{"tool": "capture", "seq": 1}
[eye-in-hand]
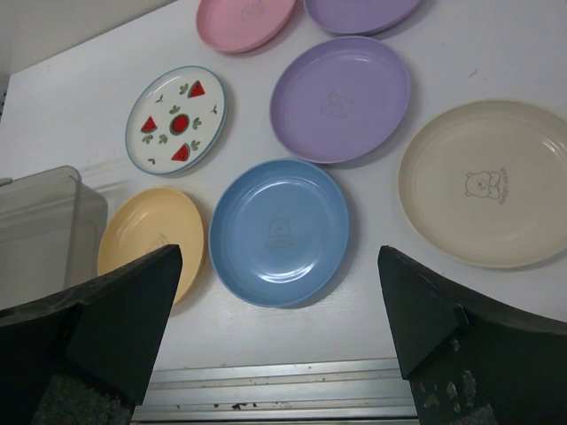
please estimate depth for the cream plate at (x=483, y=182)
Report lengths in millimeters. 405 millimeters
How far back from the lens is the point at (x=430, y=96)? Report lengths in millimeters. 459 millimeters
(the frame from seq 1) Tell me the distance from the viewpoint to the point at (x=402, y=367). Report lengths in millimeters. 118 millimeters
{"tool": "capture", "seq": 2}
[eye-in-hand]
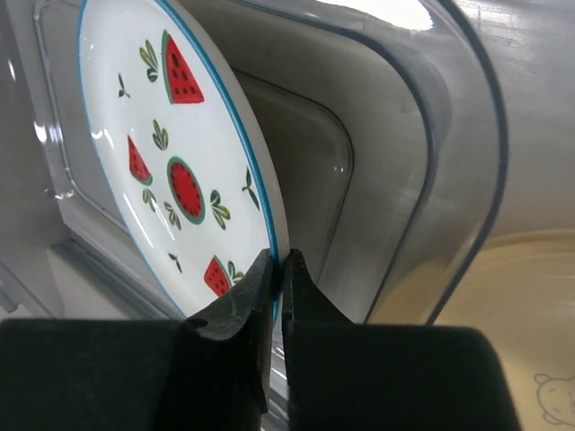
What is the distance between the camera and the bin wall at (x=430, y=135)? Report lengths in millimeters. 151 millimeters
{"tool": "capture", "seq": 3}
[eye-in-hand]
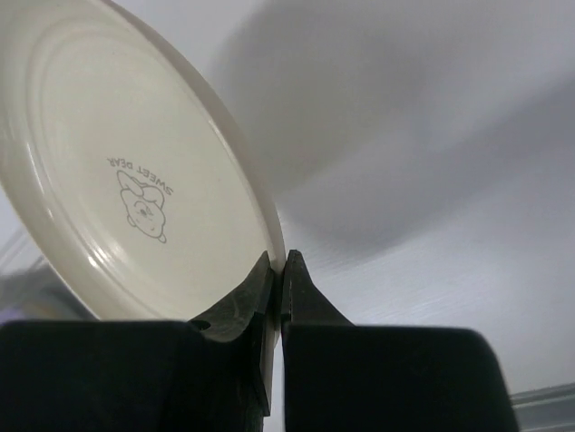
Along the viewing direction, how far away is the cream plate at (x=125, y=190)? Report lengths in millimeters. 186 millimeters
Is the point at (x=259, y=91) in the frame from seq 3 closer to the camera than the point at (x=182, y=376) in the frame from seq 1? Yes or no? Yes
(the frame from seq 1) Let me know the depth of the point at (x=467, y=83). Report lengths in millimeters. 446 millimeters
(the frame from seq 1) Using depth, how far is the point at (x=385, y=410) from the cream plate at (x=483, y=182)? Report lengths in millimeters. 282 millimeters
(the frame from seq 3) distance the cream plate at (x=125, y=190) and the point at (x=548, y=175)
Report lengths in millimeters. 252 millimeters
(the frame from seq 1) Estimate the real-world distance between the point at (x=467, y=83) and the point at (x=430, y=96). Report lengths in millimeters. 47 millimeters
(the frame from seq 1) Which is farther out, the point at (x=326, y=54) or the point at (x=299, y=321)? The point at (x=326, y=54)
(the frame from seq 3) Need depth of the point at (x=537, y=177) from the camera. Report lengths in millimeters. 223 millimeters
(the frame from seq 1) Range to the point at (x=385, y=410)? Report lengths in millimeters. 381 millimeters
